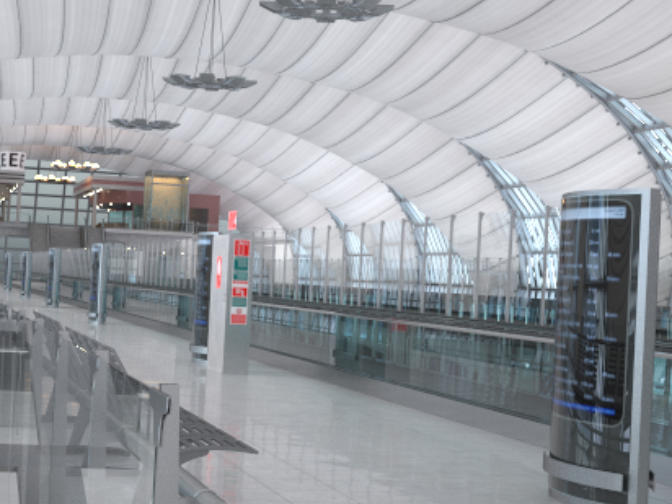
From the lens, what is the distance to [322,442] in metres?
11.4

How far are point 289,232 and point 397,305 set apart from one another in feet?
21.6

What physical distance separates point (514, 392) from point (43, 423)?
8666 mm

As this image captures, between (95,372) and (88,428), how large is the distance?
0.16 metres

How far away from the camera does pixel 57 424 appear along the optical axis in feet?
13.6

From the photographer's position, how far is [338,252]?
23.9m

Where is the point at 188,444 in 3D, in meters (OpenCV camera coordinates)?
(-0.70, 0.91, 6.81)

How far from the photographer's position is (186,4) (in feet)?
210

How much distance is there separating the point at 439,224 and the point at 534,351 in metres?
6.94

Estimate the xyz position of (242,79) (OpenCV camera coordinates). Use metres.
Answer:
(-3.86, -7.09, 59.30)

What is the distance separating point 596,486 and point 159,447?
6.47m

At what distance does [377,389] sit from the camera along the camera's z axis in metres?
16.3

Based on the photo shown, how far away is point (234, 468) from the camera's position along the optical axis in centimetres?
949

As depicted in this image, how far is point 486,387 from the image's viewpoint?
13515mm

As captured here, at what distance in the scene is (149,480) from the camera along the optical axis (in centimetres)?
248

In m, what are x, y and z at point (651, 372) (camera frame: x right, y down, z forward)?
(1.76, 0.68, 8.42)

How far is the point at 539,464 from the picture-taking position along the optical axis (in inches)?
428
